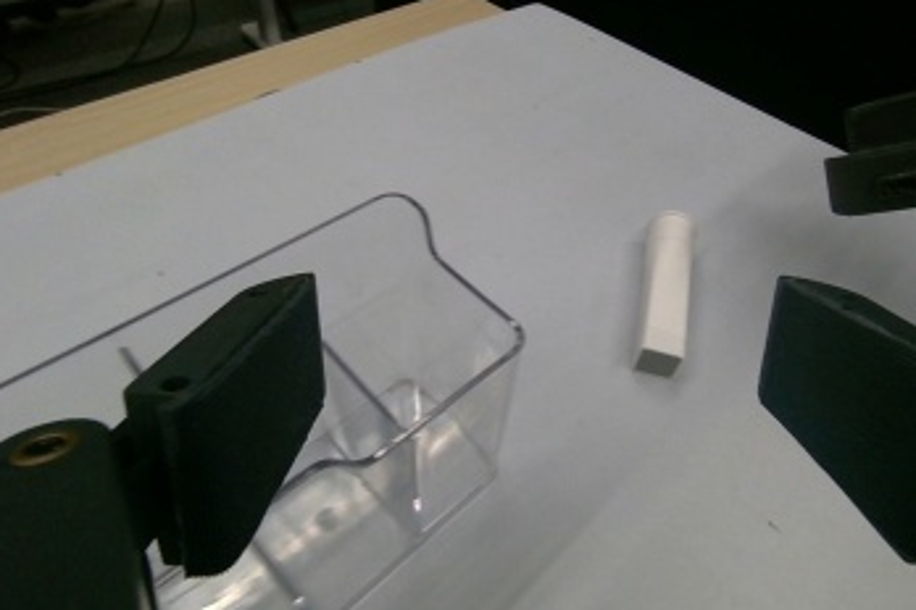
is the tube thinner than 1 centimetre across
Return a boolean. false
Where along the depth axis is the box, counting from the camera in cm? Just the number. 15.4
Looking at this photo, what's the depth of the tube in cm? Just the number. 26.8
